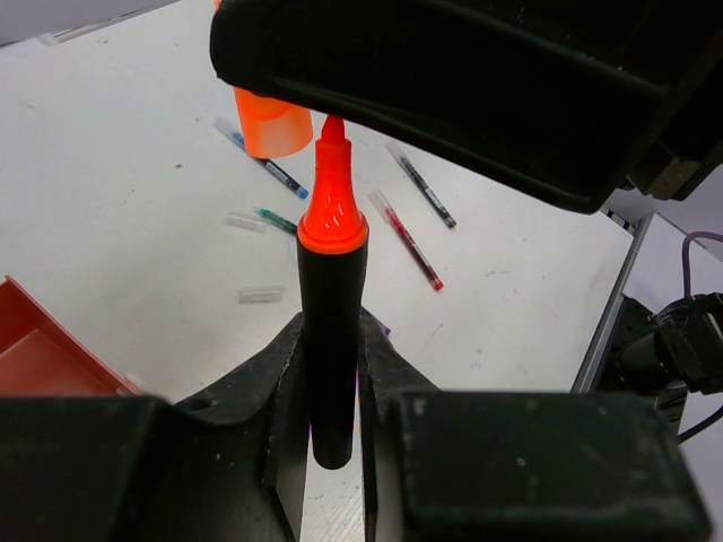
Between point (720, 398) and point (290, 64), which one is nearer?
point (290, 64)

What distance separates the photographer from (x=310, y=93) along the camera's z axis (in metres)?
0.08

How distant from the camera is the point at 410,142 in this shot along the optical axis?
3.48 inches

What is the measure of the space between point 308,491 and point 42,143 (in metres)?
0.42

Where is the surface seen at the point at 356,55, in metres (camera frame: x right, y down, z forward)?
(0.001, -0.039, 0.079)

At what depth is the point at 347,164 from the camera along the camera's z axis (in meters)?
0.10

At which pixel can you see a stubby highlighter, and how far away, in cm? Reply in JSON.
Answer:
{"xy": [331, 288], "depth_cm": 10.5}

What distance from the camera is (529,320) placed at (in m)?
0.51

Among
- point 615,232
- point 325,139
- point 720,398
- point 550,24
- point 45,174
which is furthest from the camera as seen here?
point 615,232

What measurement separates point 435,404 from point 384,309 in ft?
1.41

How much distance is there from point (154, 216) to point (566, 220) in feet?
1.72

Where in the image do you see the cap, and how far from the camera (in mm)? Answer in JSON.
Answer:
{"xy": [271, 122], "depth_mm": 96}

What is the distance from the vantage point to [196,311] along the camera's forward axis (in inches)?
16.05

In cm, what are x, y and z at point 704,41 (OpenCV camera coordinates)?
(5.2, -3.5, 6.6)

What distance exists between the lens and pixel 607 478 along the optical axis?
3.1 cm

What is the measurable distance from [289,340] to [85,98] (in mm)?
507

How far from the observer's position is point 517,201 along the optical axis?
0.60m

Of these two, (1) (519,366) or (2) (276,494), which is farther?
(1) (519,366)

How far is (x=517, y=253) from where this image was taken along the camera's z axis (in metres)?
0.56
